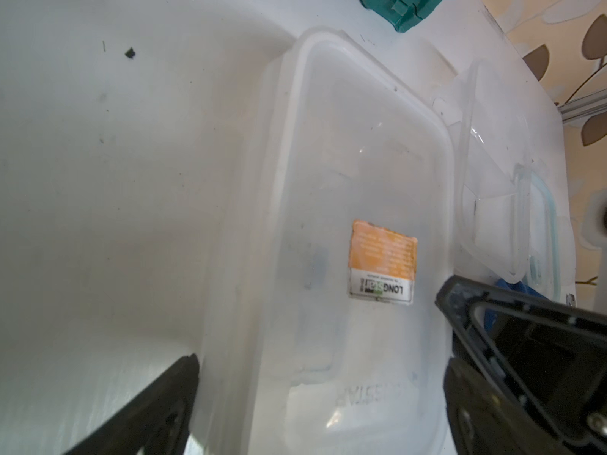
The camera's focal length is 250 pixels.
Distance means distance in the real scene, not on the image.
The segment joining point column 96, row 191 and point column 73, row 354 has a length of seven centimetres.
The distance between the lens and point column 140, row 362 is thirteen centimetres.
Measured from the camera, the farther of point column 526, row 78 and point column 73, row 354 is point column 526, row 78.
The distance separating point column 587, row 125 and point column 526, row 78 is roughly twenty-nine centimetres.
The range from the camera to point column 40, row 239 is twelve centimetres.
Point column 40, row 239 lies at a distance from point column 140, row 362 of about seven centimetres.
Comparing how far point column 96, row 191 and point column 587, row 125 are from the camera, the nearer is point column 96, row 191.
